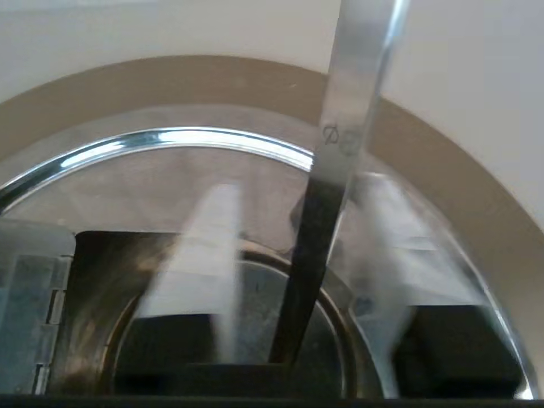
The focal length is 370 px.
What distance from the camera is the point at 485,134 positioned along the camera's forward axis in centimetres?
16.5

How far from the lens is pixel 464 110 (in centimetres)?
16.9

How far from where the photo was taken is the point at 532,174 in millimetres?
158

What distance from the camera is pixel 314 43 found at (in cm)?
18.2

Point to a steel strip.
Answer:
[351, 102]

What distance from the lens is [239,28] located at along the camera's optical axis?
7.20 inches

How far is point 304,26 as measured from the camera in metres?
0.183

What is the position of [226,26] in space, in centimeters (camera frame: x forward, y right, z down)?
(18.3, -2.3, -8.8)

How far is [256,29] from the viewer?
183 millimetres

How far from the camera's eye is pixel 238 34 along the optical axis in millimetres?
183
